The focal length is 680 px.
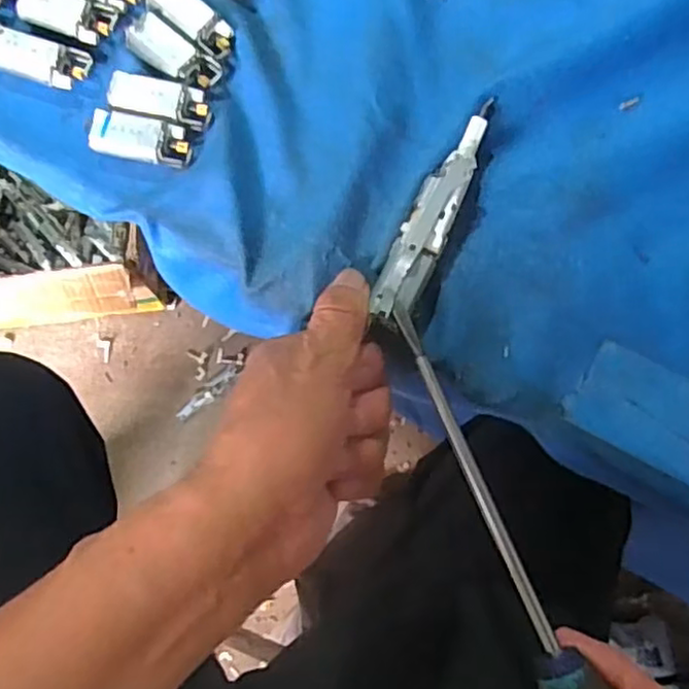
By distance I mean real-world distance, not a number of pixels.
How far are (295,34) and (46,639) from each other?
28.2 centimetres

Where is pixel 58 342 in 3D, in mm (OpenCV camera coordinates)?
(-406, -3, 950)

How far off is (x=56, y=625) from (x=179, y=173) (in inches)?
7.73

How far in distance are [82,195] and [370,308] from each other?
0.149 meters

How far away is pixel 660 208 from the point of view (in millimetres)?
321

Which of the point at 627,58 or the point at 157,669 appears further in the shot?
the point at 627,58

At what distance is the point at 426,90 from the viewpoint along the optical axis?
32.9cm

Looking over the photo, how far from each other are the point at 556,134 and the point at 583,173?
0.022m

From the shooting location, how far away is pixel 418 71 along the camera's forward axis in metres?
0.329

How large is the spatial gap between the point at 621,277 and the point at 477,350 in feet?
0.247

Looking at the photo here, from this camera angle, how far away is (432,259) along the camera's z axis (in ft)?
0.972

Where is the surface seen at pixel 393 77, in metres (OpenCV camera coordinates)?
(0.023, -0.127, 0.324)

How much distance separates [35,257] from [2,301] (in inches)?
6.36

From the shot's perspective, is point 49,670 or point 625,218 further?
point 625,218

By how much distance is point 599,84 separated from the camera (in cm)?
32.8

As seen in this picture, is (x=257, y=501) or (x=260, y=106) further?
(x=260, y=106)

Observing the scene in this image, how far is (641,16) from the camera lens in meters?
0.334

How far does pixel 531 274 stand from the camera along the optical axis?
31.3 centimetres

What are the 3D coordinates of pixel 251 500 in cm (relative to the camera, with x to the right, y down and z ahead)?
(-3.2, 5.3, 23.5)

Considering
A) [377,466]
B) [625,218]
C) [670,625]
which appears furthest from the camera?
[670,625]

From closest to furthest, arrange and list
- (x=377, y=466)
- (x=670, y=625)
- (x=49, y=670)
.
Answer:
(x=49, y=670), (x=377, y=466), (x=670, y=625)

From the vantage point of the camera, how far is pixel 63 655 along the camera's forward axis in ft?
0.695

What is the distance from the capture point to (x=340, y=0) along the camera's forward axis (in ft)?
1.099
